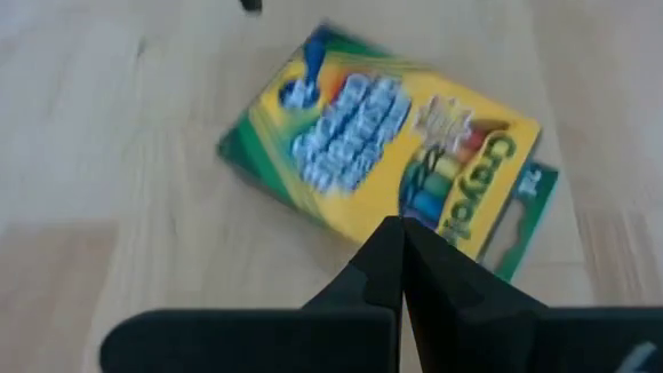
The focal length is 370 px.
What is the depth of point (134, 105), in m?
0.177
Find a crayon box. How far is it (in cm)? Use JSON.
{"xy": [383, 157], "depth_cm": 13.7}
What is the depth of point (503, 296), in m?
0.061
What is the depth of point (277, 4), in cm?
19.7
